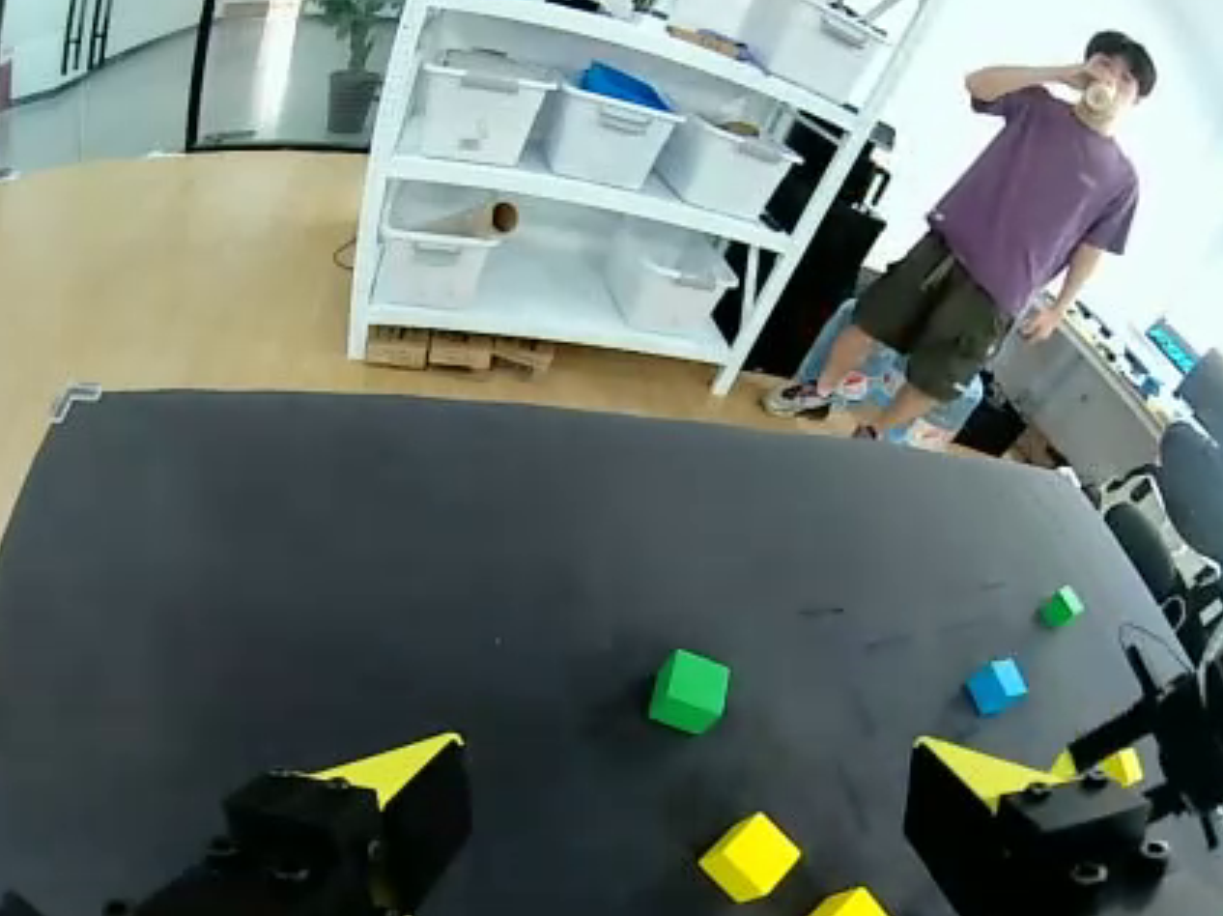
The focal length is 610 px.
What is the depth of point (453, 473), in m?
0.356
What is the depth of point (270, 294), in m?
1.390
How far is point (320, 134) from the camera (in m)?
2.046
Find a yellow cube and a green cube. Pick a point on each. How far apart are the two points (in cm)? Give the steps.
Yellow cube: pixel (752, 856), depth ≈ 24.5 cm
Green cube: pixel (694, 685), depth ≈ 29.7 cm
Offset across the image ≈ 7.4 cm
Depth offset = 29.7 − 24.5 = 5.2 cm
Straight-line distance = √(offset across the image² + depth offset²) = √(7.4² + 5.2²) = 9.0 cm
